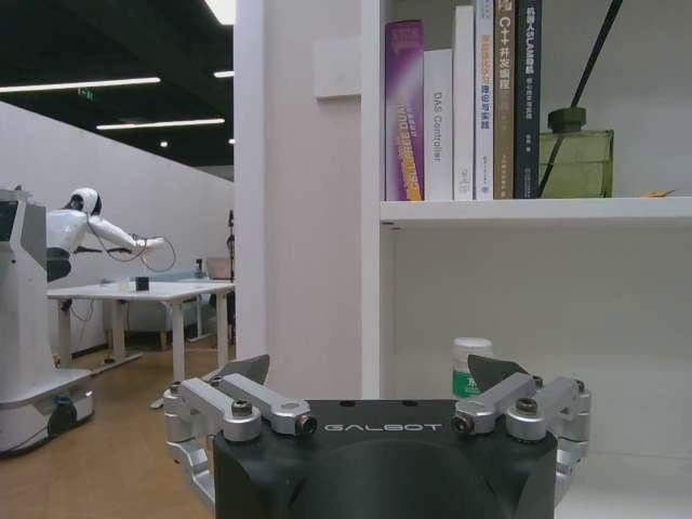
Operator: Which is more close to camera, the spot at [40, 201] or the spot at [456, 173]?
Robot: The spot at [456, 173]
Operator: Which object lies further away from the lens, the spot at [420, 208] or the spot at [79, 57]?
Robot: The spot at [79, 57]
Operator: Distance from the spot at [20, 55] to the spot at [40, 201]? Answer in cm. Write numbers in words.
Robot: Three hundred seventy-nine centimetres
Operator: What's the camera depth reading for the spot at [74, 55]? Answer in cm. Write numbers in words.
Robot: Five hundred seventy-eight centimetres
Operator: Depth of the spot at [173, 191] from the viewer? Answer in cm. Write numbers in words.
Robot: Five hundred seventeen centimetres
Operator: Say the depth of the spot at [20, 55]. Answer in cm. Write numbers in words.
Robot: Five hundred seventy-nine centimetres
